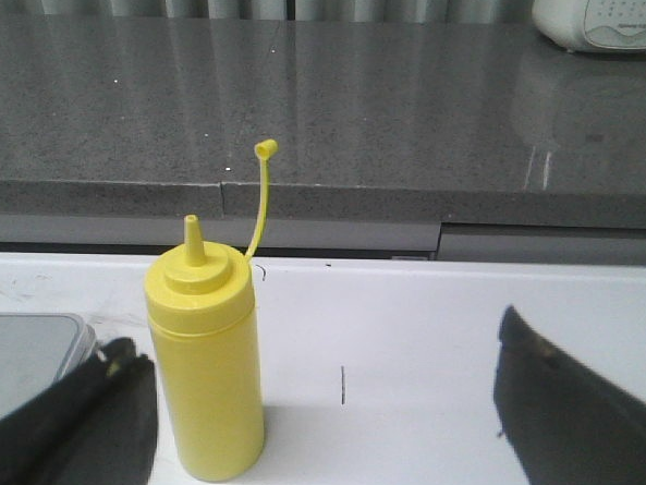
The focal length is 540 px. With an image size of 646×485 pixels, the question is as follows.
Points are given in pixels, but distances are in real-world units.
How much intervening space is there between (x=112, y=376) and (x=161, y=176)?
1.562 ft

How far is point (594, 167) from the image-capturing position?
1.832 feet

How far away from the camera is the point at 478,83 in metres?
0.75

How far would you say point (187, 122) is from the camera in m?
0.64

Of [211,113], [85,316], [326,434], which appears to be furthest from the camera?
[211,113]

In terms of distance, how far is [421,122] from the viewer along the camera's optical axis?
64.2 cm

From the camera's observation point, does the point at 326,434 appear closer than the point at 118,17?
Yes

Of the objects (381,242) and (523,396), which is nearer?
(523,396)

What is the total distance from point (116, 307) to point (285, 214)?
187 mm

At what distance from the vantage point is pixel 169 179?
53.0cm

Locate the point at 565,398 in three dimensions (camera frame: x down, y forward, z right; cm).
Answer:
(2.4, 8.6, 3.8)

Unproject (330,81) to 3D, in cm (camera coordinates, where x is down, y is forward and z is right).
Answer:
(-22.7, 75.2, 1.1)

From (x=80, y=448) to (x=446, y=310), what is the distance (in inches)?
18.59

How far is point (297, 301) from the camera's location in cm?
52.5

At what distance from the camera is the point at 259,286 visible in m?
0.54

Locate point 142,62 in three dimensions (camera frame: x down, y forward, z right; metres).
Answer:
(-0.273, 0.804, -0.274)

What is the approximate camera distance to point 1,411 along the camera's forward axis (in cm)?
37.7

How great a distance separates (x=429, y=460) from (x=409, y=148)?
322 mm

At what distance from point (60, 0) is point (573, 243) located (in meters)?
1.05

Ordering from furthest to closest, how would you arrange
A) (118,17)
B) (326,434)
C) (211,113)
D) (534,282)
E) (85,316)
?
(118,17)
(211,113)
(534,282)
(85,316)
(326,434)

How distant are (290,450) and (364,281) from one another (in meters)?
0.20

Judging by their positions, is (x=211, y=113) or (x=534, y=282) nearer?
(x=534, y=282)

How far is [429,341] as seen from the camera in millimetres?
487
